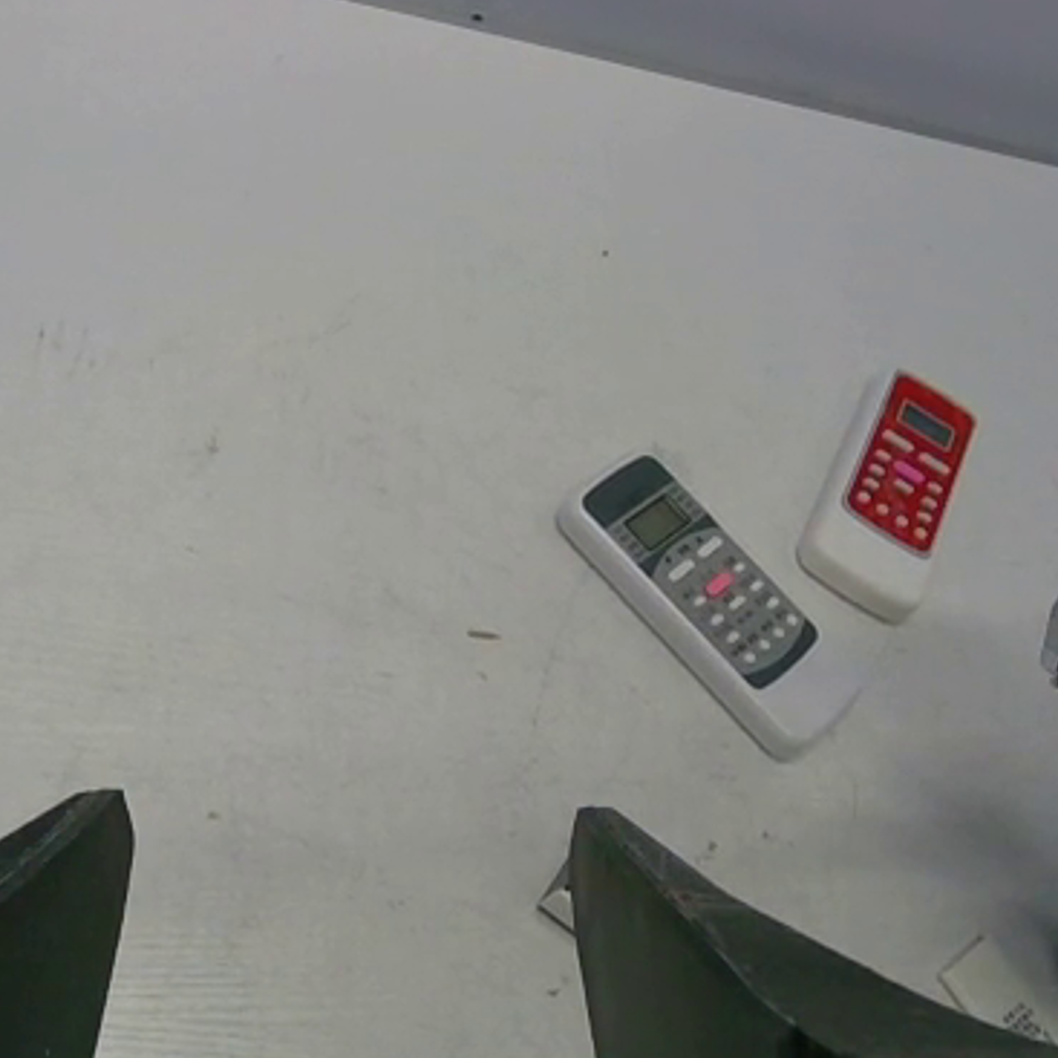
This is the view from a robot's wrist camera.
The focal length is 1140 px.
will need to grip the white remote at (872, 531), how wide is it
5.1 cm
What distance separates the white remote at (872, 531) from the camera?
47.2 cm
